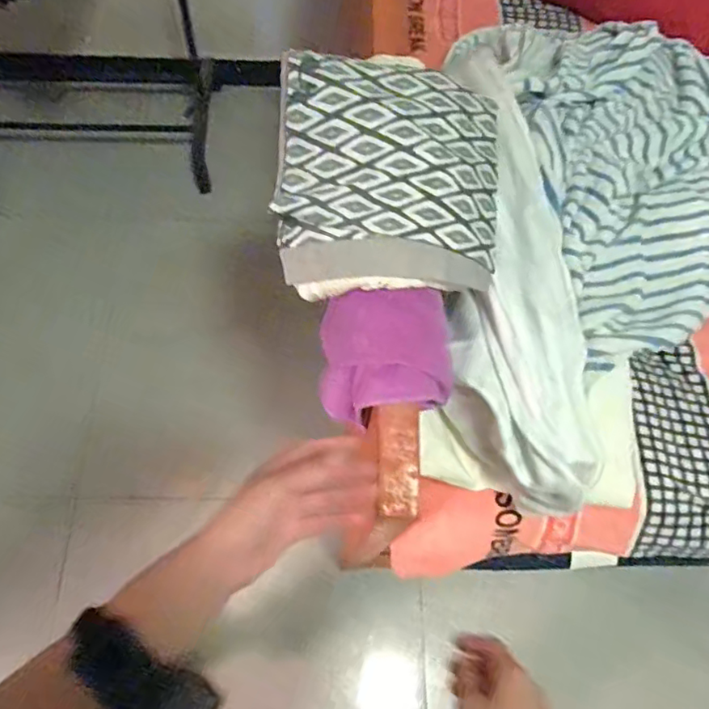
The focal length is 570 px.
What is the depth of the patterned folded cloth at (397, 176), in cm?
55.9
